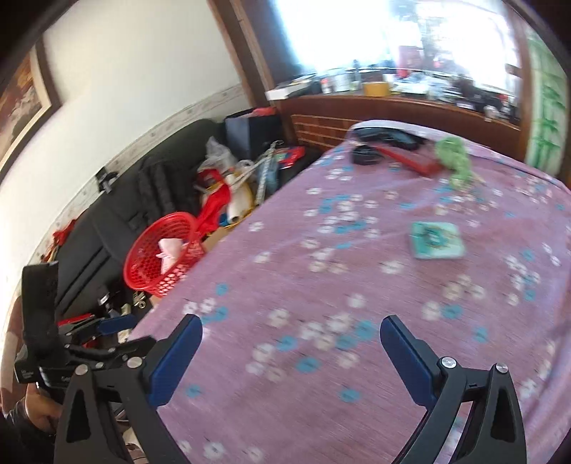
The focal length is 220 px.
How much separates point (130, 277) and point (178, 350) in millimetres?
436

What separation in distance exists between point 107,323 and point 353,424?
0.987ft

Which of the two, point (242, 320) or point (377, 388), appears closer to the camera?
point (377, 388)

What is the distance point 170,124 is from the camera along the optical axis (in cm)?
113.5

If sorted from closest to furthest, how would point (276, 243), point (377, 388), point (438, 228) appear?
point (377, 388) → point (438, 228) → point (276, 243)

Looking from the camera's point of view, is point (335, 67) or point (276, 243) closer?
point (276, 243)

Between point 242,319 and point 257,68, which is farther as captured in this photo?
point 257,68

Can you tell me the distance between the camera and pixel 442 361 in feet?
0.204

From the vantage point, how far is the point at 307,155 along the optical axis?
3.325 feet

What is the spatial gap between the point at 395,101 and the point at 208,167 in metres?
0.954

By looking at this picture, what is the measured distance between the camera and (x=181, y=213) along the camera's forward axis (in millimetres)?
460

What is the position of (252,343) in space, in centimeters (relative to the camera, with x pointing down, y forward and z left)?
(11.6, 26.1, 4.6)

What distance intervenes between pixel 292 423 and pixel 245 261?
25.1 cm

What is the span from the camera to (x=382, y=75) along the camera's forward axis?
61.4 centimetres

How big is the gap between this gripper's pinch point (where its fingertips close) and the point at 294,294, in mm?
164

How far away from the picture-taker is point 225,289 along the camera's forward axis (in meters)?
0.330

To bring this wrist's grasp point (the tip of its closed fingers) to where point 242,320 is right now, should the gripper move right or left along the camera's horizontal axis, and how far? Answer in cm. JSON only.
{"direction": "left", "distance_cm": 6.5}

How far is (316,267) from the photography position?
0.310 m

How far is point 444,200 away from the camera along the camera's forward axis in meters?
0.319

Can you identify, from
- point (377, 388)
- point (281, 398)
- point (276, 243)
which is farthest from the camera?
point (276, 243)

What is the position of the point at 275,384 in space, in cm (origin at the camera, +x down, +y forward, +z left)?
(15.1, 21.8, 1.5)

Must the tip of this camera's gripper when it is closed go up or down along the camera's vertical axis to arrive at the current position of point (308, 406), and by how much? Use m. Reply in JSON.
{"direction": "down", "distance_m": 0.128}

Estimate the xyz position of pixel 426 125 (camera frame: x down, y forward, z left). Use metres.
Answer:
(-0.434, 0.546, -0.470)

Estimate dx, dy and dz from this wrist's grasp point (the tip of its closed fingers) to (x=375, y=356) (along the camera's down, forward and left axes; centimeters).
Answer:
(7.8, 8.0, -9.4)

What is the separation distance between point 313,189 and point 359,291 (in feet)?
0.811

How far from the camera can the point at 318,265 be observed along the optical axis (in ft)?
1.024

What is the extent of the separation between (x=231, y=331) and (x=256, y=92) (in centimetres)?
148.3
